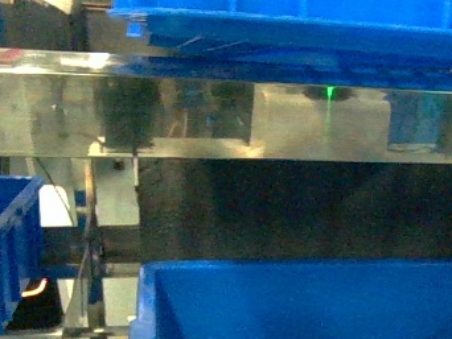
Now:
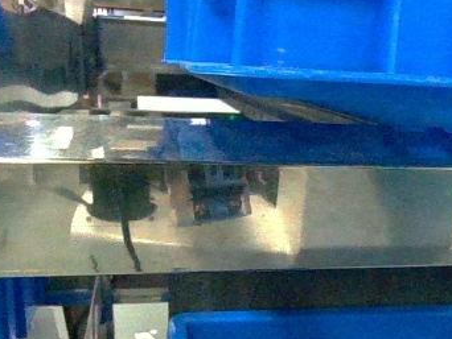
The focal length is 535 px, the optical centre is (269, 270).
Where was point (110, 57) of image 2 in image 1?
[96, 45]
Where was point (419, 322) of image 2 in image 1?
[366, 273]
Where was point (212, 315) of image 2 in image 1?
[179, 265]
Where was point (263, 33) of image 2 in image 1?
out of view
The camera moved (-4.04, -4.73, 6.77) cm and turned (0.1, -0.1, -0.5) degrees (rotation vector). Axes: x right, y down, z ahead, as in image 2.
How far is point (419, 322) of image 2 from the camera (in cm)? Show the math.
In image 1: (366, 273)
Lens distortion: small
Corrected for the turn = (366, 273) rotated by (-0.1, 0.1, 0.5) degrees = (367, 275)
Parallax in x = 367 − 419 = -52 px
Pixels from centre = 367 − 269 = 98 px
Depth = (focal length × move right − pixels from centre × move ahead) ÷ parallax = (535 × (-4.04) − 98 × 6.77) ÷ (-52) = (-2161.4 − 663.46) ÷ (-52) = -2824.86 ÷ (-52) = 54.3 cm
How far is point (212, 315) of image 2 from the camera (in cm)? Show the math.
In image 1: (179, 265)
Lens distortion: small
Corrected for the turn = (179, 265) rotated by (-0.1, 0.1, 0.5) degrees = (180, 265)
Parallax in y = 265 − 315 = -50 px
Pixels from centre = 265 − 270 = -5 px
Depth = (focal length × move down − pixels from centre × move ahead) ÷ parallax = (535 × (-4.73) − (-5) × 6.77) ÷ (-50) = (-2530.55 − (-33.85)) ÷ (-50) = -2496.7 ÷ (-50) = 49.9 cm
